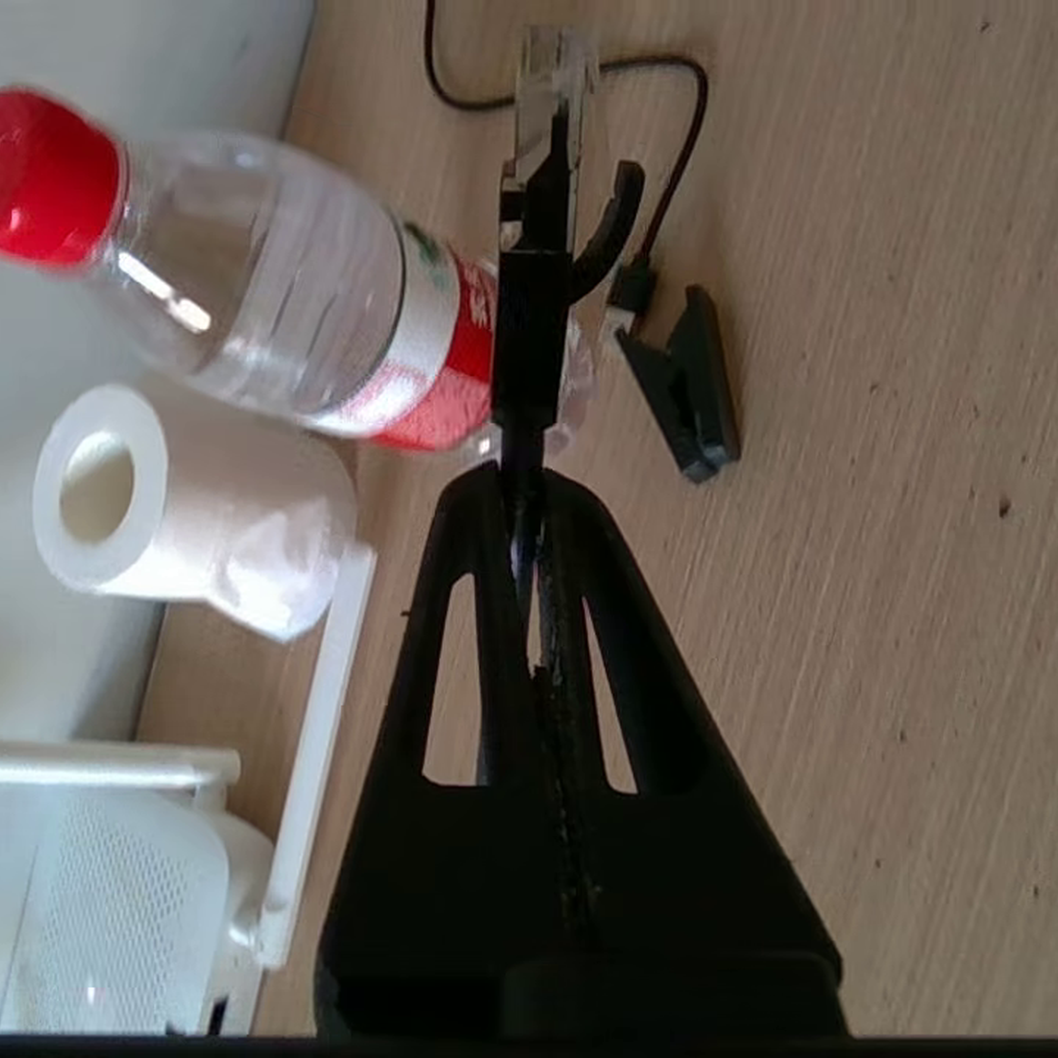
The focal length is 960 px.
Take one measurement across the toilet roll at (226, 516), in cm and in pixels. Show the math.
Actual span ~ 12.4 cm
Edges: (38, 470), (347, 546)
Apparent span = sqrt((347 - 38)**2 + (546 - 470)**2) = 318 px
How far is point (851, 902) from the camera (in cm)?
28.5
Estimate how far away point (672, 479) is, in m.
0.332
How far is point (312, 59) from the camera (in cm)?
46.5
